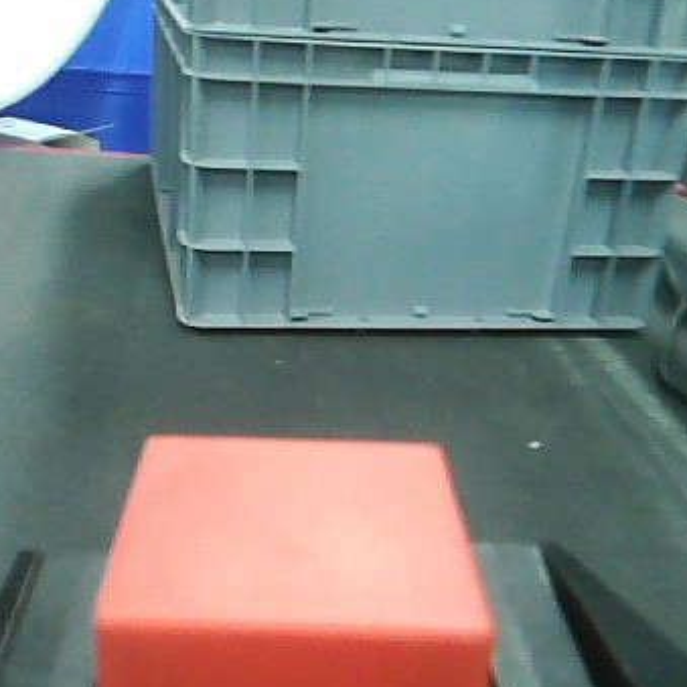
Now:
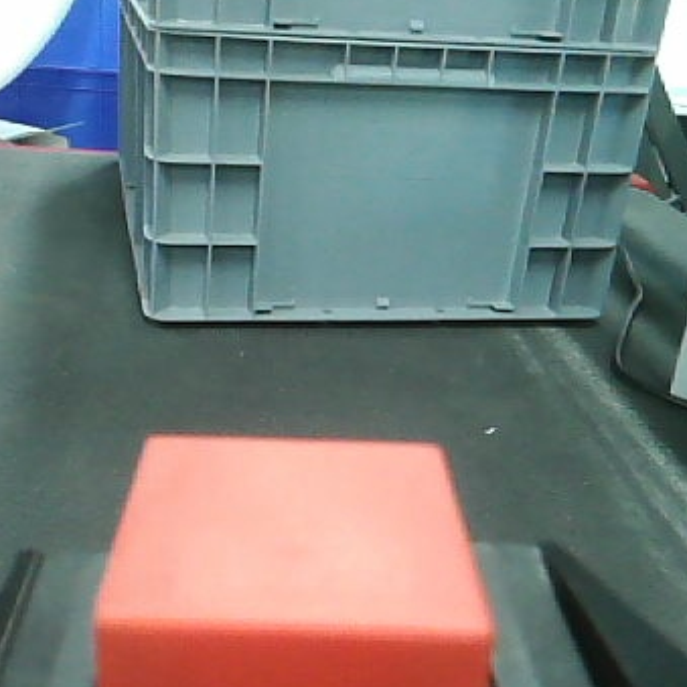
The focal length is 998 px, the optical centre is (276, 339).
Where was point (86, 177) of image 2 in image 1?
[118, 180]
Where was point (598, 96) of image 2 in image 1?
[643, 101]
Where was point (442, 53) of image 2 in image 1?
[484, 58]
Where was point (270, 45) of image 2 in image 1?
[309, 49]
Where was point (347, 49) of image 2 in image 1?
[387, 53]
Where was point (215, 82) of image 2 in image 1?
[253, 86]
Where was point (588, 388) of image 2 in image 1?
[633, 400]
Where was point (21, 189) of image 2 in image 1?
[54, 192]
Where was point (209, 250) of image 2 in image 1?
[245, 256]
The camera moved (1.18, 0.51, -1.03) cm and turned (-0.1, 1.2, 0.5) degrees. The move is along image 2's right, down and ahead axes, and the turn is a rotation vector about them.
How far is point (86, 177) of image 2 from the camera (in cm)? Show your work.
In image 1: (118, 180)
Lens distortion: small
Without the rotation = (118, 180) rotated by (0.1, -1.2, -0.5) degrees = (95, 179)
Disparity in x = 95 − 86 = 9 px, too small to triangulate
Estimated depth ≈ 119.2 cm
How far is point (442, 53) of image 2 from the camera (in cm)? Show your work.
In image 1: (484, 58)
Lens distortion: small
Without the rotation = (484, 58) rotated by (0.1, -1.2, -0.5) degrees = (460, 56)
Disparity in x = 460 − 442 = 18 px
Pixels from centre = 460 − 276 = 184 px
Depth = (focal length × move right − pixels from centre × move ahead) / disparity = (998 × 1.18 − 184 × (-1.03)) / 18 = (1177.64 − (-189.52)) / 18 = 1367.16 / 18 = 76.0 cm
